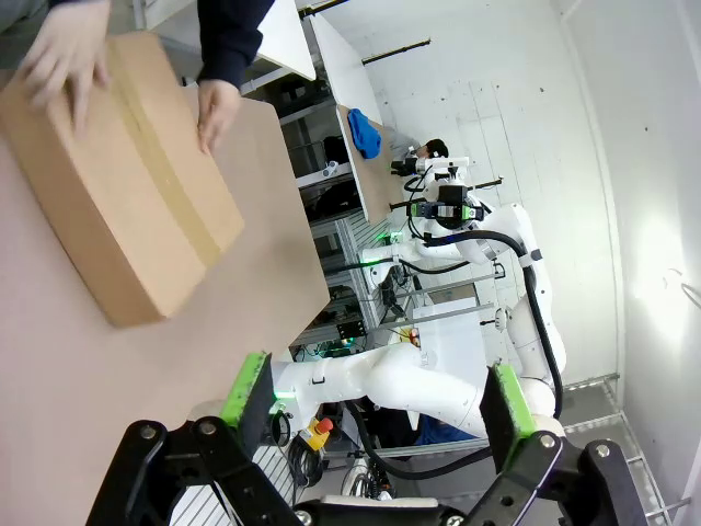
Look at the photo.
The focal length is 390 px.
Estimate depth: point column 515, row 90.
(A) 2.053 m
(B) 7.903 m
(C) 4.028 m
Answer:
(C)
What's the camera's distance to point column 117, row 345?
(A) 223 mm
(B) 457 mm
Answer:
(B)
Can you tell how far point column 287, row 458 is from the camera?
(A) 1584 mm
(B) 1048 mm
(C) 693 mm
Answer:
(C)
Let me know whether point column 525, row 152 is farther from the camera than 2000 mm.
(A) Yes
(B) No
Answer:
(A)
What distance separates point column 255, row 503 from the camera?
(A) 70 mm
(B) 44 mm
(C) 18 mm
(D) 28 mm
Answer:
(A)
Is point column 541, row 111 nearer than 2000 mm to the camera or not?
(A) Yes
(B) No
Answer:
(B)
